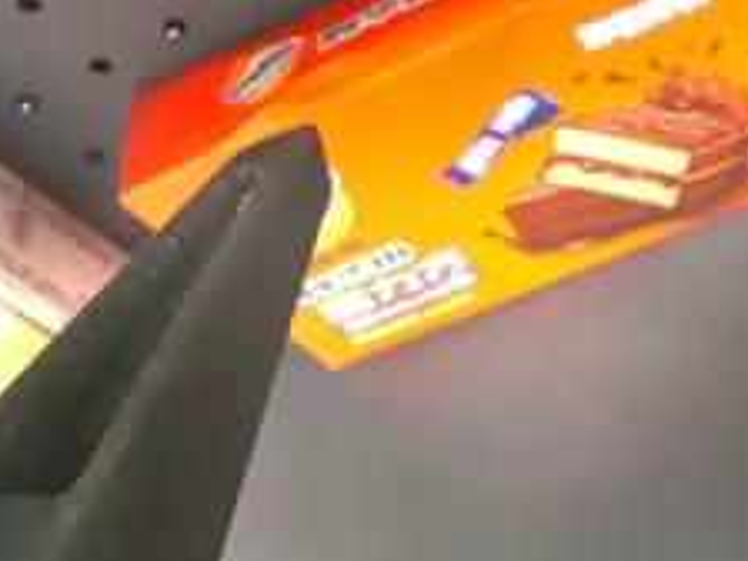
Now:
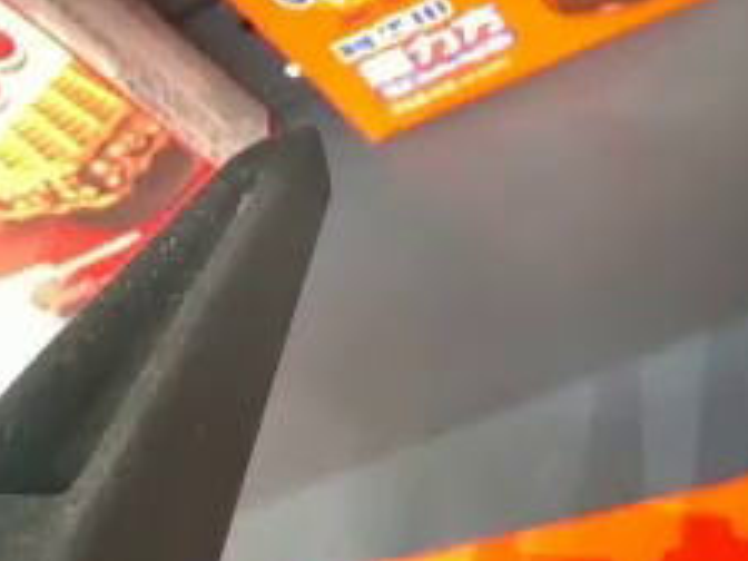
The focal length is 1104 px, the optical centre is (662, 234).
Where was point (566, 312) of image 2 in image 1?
out of view
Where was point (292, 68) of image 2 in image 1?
hidden
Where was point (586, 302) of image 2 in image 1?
out of view
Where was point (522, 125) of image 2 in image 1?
[485, 361]
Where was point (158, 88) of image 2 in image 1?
hidden
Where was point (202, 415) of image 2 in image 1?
on the gripper
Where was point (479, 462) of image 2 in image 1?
out of view
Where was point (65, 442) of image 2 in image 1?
on the gripper
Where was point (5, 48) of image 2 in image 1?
out of view
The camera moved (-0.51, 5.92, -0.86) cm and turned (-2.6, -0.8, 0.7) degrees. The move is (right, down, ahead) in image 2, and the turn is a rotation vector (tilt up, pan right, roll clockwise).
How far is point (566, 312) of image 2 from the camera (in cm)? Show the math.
In image 1: out of view, so can't triangulate
Depth by eye ≈ 30.8 cm
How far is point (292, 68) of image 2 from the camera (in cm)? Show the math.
In image 1: hidden, so can't triangulate
Depth by eye ≈ 37.8 cm
